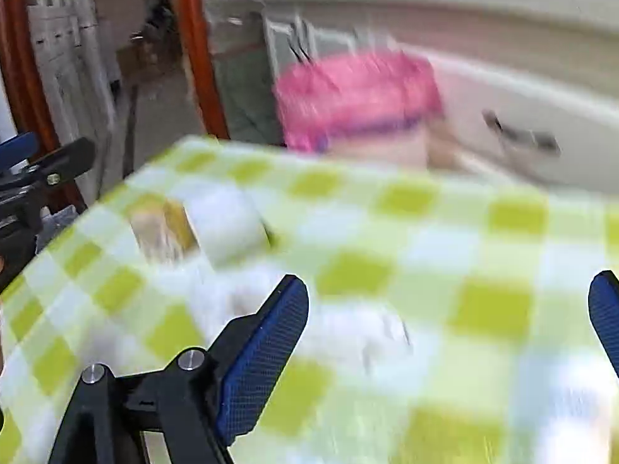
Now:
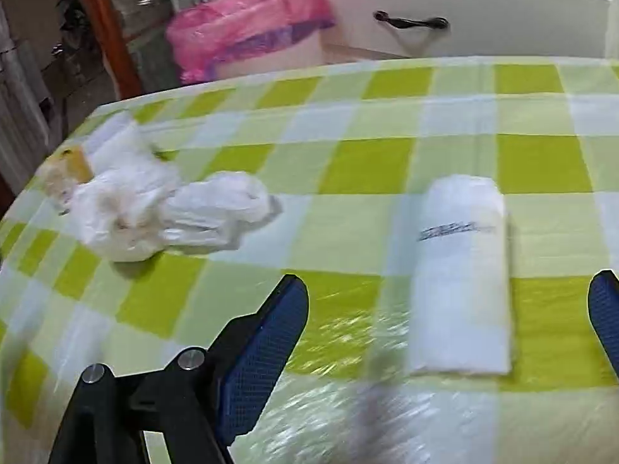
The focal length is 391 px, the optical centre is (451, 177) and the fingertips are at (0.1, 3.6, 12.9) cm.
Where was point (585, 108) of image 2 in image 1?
out of view
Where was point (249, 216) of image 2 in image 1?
[385, 353]
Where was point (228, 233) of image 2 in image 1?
[361, 361]
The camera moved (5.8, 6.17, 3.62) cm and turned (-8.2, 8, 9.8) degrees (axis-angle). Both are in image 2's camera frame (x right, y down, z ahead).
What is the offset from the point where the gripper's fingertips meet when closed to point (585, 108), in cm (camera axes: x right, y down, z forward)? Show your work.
Match in image 1: out of view, so can't triangulate
Depth ~ 28.6 cm
Right of the camera ~ 10.4 cm
Down from the camera ~ -5.3 cm
Offset = (right, down, depth) - fingertips = (10.4, -5.3, 28.6) - (0.1, 3.6, 12.9) = (10.3, -8.9, 15.7) cm
Would the fingertips close on that exact spot? no
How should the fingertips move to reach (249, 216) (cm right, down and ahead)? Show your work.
Match in image 1: (385, 353)
Lens distortion: too large to triangulate
Depth ~ 21.1 cm
Right of the camera ~ -12.0 cm
Down from the camera ~ 2.4 cm
Offset = (right, down, depth) - fingertips = (-12.0, 2.4, 21.1) - (0.1, 3.6, 12.9) = (-12.1, -1.2, 8.2) cm
Would the fingertips close on that exact spot? no
